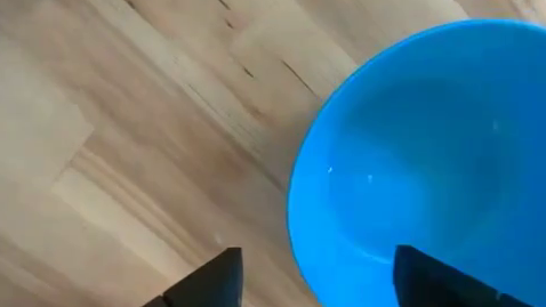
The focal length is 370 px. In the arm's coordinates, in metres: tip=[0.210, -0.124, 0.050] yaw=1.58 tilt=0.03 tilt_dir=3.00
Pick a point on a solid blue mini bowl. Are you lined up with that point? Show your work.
Solid blue mini bowl: at (467, 158)
Spot straight below the gripper: (310, 202)
Error right in the picture ~ 0.073 m
Error up in the picture ~ 0.015 m
Picture right, in the arm's axes = (cos(yaw), sin(yaw)) = (cos(1.58), sin(1.58)) = (-0.009, 1.000)
Picture up, in the arm's axes = (-sin(yaw), cos(yaw)) = (-1.000, -0.009)
Move = error right * picture right + error up * picture up = 0.073 * (-0.009, 1.000) + 0.015 * (-1.000, -0.009) = (-0.016, 0.073) m
Target = tip + move = (0.210, -0.124) + (-0.016, 0.073) = (0.194, -0.051) m
Distance to move = sqrt((-0.016)**2 + 0.073**2) = 0.075 m
Lined up (within 0.02 m)? 0.075 >= 0.02, so no
